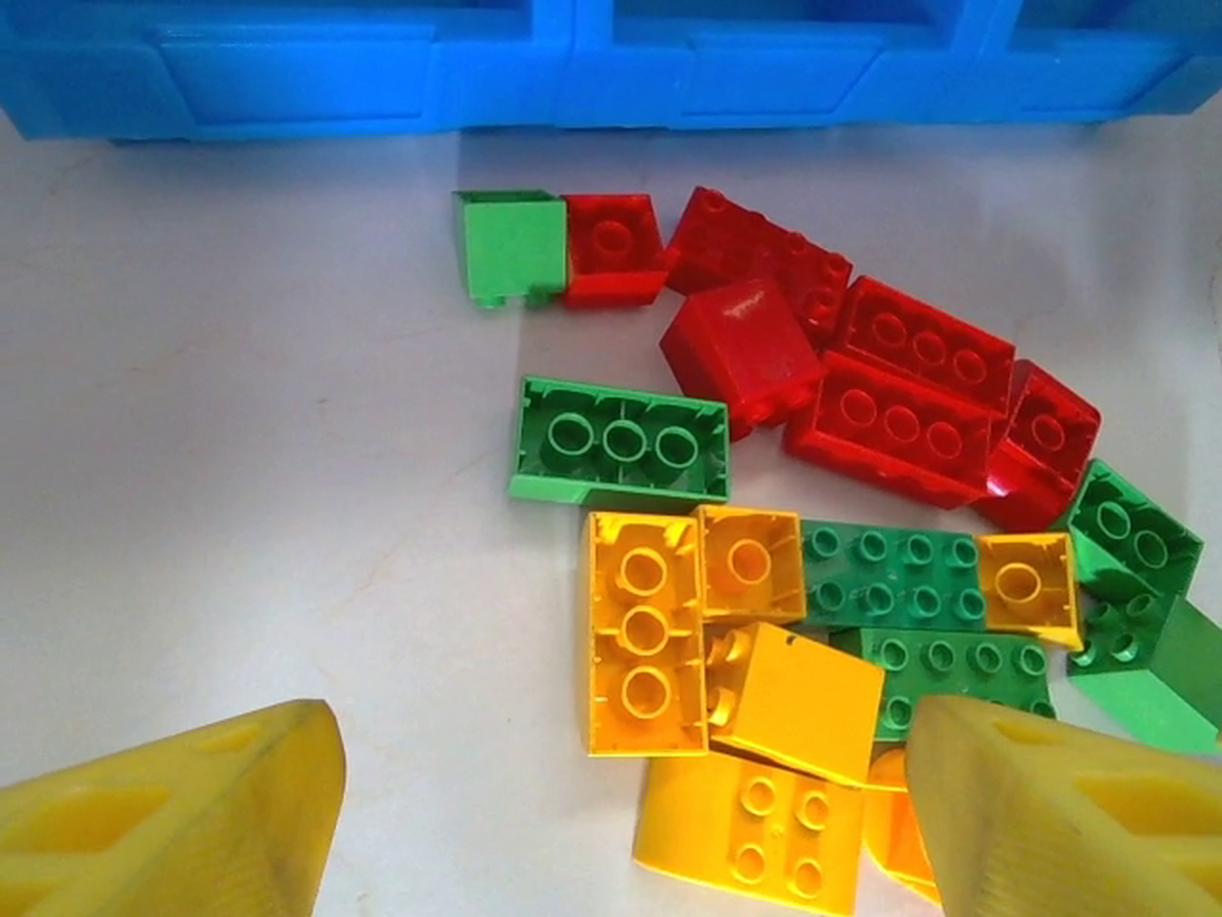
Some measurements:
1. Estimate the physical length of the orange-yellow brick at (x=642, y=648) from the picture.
~63mm
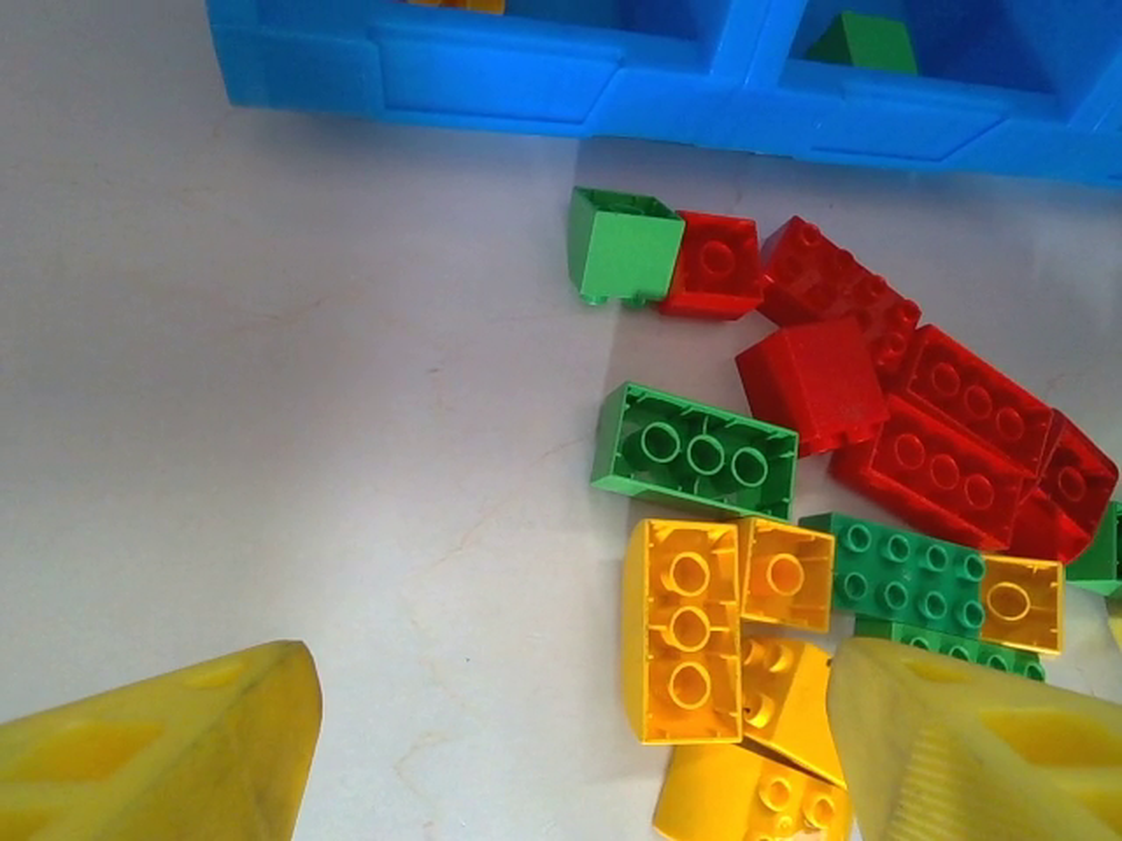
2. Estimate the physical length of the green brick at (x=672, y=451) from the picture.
~66mm
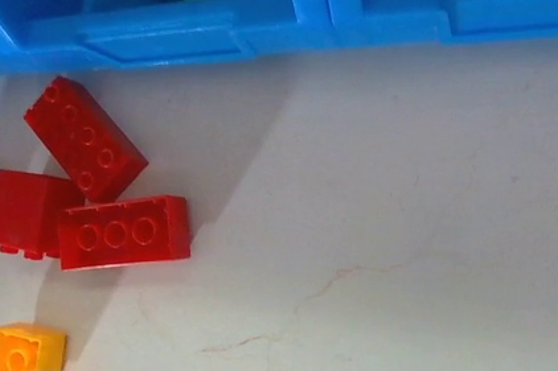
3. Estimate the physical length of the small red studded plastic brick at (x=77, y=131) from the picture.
~64mm
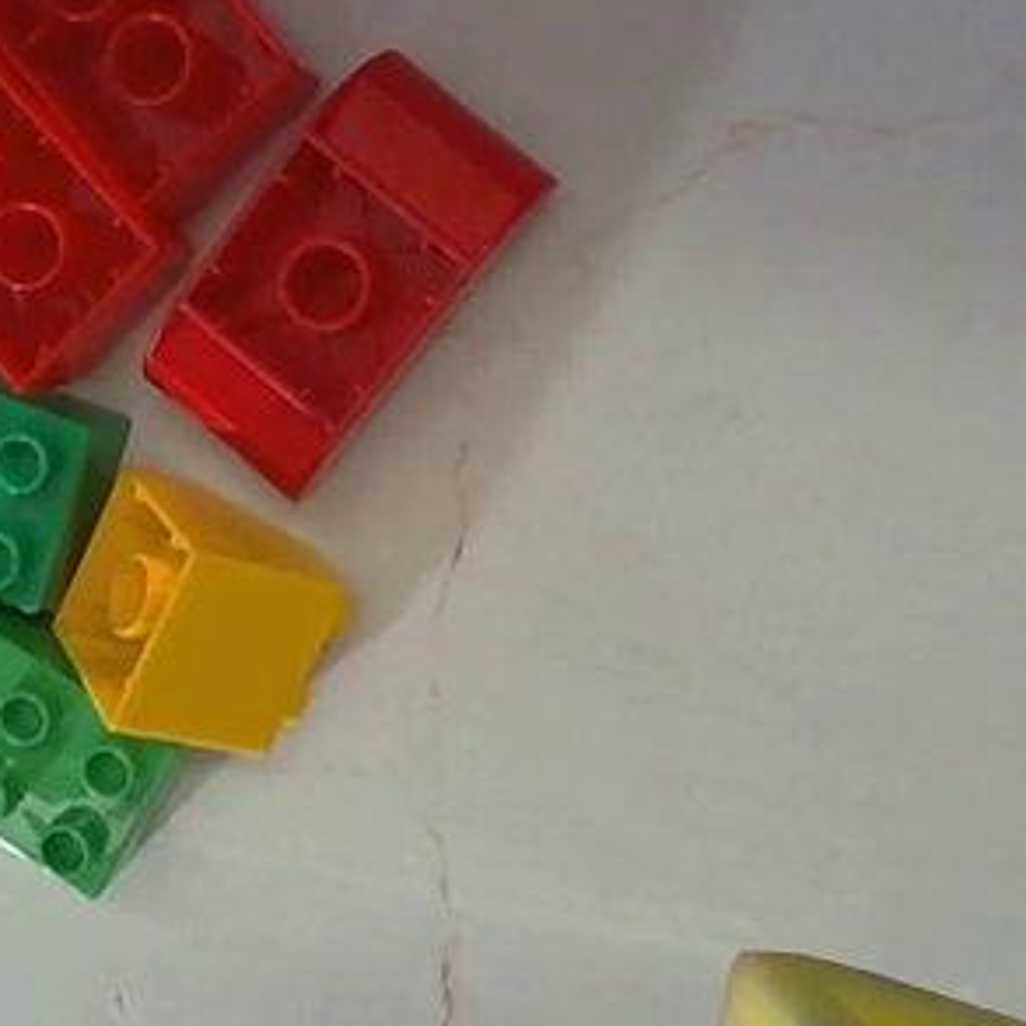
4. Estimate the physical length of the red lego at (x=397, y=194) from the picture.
~58mm
